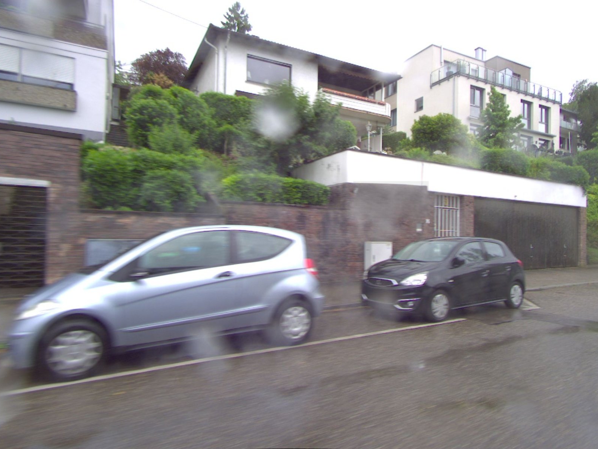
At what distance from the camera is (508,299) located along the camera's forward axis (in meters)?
7.53

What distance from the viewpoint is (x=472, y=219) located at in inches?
548

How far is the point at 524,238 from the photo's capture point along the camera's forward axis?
50.9ft

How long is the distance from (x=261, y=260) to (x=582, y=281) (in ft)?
41.3

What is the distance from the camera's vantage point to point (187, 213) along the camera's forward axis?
8.52 meters

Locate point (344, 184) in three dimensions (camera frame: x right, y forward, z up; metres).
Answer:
(1.32, 10.85, 1.13)

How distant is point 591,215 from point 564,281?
12.4 m

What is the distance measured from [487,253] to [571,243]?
40.1 ft

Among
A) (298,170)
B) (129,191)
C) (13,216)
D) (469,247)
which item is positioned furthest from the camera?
(298,170)

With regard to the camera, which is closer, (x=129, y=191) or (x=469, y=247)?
(x=469, y=247)

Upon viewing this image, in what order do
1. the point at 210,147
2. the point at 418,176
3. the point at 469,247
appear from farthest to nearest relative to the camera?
1. the point at 210,147
2. the point at 418,176
3. the point at 469,247

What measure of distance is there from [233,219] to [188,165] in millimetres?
1950

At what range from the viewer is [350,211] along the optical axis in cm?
1092

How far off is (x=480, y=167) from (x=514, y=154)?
315 centimetres

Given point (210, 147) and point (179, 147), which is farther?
point (210, 147)

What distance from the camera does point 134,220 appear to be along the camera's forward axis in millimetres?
7924

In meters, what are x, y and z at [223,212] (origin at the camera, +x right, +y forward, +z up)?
(-1.85, 9.02, 0.29)

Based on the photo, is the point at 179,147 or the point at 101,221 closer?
the point at 101,221

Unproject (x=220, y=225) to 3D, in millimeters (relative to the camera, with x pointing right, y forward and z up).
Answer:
(-1909, 8906, -28)

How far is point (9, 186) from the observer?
23.2 ft

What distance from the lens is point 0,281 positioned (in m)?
7.95

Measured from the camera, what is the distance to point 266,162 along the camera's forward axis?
12422mm

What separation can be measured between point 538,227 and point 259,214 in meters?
13.2
